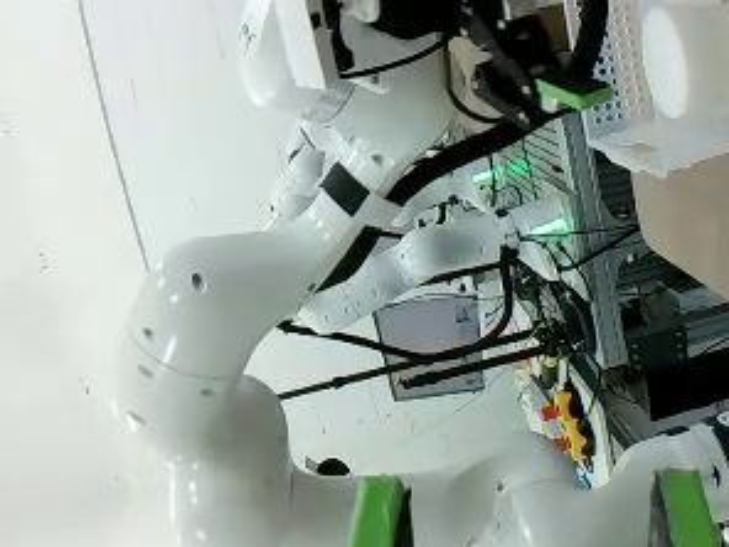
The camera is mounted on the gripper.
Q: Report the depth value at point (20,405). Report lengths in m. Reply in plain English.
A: Estimated at 4.42 metres.
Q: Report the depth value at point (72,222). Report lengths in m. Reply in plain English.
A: Estimated at 4.20 metres.
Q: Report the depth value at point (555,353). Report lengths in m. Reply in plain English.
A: Estimated at 2.24 metres.
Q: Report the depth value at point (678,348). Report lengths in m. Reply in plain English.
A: Estimated at 2.03 metres.
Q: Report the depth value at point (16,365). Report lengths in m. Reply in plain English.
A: Estimated at 4.36 metres.
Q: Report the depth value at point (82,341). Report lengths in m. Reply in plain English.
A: Estimated at 4.37 metres.
